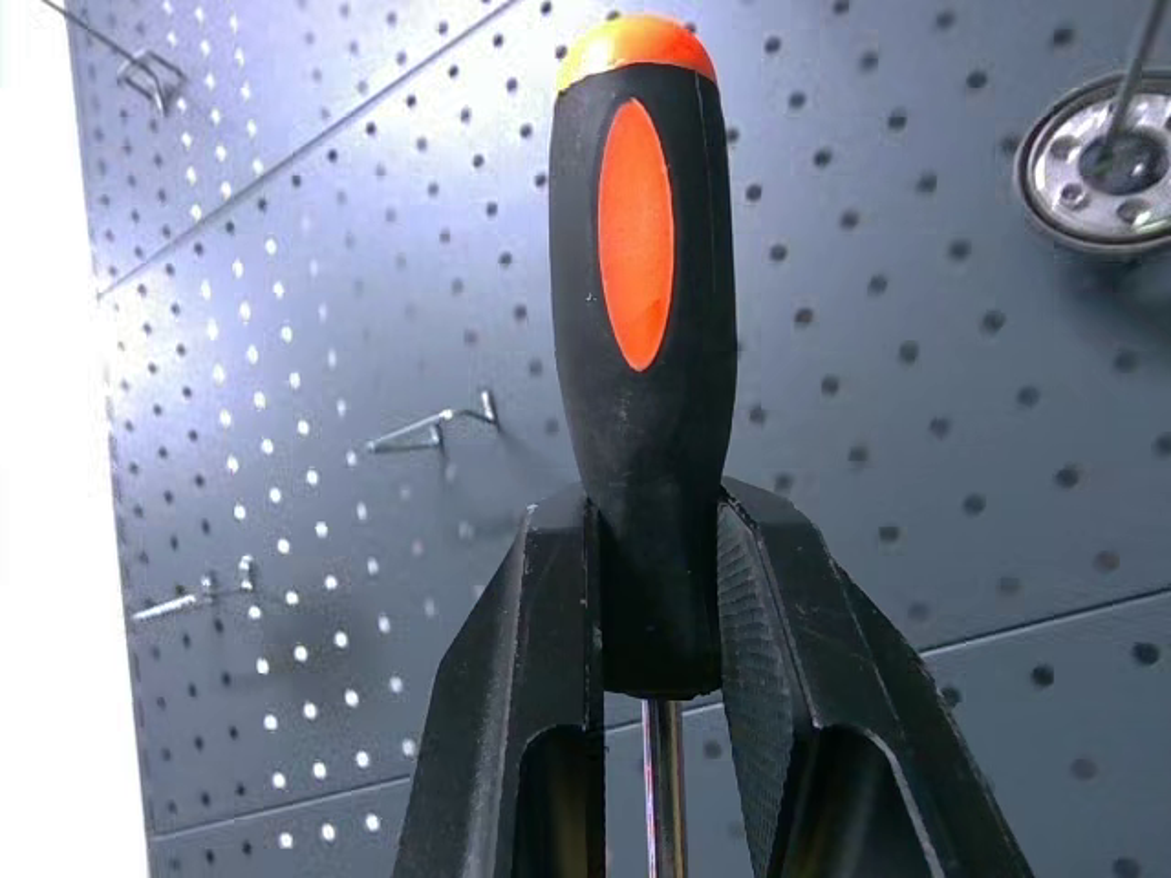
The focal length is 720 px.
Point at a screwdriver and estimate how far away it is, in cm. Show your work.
Pixel: (643, 348)
Edges: (574, 450), (727, 443)
Apparent size = √((727 - 574)² + (450 - 443)²) = 153 px
Physical size ≈ 1.9 cm
Depth = focal length · physical size / apparent size = 720 · 1.9 / 153 = 8.9 cm
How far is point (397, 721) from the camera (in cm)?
31.2
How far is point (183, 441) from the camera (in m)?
0.398
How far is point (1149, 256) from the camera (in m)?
0.207
